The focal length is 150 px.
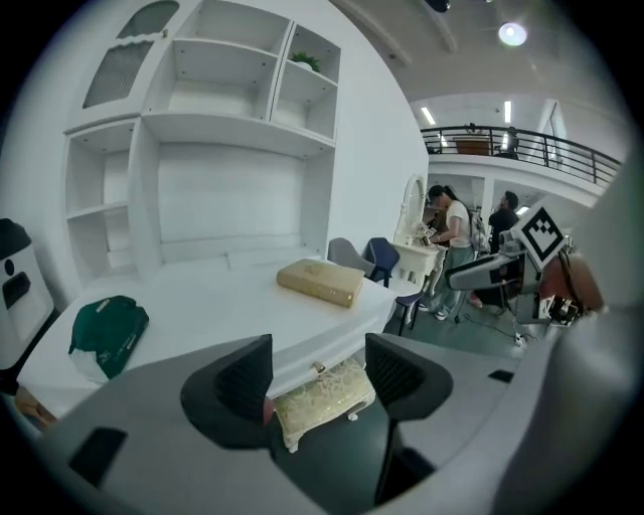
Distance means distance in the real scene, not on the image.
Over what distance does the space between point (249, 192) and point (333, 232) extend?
0.594 m

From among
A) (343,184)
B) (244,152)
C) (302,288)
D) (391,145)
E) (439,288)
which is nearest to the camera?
(302,288)

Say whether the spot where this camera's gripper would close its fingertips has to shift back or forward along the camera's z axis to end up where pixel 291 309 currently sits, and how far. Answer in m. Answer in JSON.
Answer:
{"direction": "forward", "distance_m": 0.228}

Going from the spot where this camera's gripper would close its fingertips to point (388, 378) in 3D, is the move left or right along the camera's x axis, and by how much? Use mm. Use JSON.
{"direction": "right", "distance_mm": 29}

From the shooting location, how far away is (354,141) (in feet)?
2.917

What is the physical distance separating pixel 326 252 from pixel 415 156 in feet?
5.983

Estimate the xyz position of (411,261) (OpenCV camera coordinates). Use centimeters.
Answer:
(89.7, 0.9, 137.8)

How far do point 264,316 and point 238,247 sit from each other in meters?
0.489

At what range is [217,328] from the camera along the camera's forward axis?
24.7 cm

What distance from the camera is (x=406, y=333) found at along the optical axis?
1.281m

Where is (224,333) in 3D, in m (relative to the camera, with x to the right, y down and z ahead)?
(-0.178, 0.137, 0.239)

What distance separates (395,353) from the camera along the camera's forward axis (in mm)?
65

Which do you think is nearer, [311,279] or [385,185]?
[311,279]

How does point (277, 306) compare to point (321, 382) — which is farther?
point (321, 382)

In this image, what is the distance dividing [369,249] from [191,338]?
50.79 inches

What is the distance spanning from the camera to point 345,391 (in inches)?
16.41

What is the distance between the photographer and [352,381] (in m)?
0.455

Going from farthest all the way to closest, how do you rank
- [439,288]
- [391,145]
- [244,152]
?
[439,288] → [391,145] → [244,152]

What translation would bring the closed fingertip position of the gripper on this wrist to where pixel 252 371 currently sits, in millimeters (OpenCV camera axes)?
(-44, 6, -44)

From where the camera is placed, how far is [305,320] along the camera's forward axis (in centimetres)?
30.9

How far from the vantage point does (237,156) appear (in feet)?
1.836

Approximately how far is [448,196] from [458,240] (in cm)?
46.8

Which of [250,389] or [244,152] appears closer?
[250,389]

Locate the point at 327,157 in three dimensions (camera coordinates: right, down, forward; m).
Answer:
(0.031, -0.461, 0.603)

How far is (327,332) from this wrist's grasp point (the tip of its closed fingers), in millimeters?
205

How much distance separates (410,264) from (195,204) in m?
1.695

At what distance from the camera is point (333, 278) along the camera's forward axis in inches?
16.22
